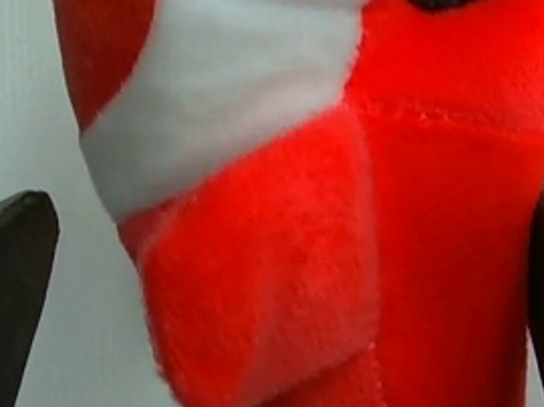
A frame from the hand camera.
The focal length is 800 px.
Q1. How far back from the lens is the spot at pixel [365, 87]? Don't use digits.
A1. eleven centimetres

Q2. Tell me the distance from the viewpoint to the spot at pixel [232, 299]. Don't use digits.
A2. ten centimetres

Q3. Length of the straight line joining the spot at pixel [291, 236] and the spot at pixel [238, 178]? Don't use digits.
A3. one centimetre

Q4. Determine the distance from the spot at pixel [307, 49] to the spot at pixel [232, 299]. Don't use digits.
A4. three centimetres

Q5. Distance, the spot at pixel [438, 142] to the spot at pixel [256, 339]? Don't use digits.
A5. four centimetres

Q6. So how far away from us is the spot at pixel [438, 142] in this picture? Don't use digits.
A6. twelve centimetres

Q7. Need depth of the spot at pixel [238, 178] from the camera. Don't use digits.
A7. eleven centimetres

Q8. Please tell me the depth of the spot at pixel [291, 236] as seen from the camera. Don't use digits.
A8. eleven centimetres

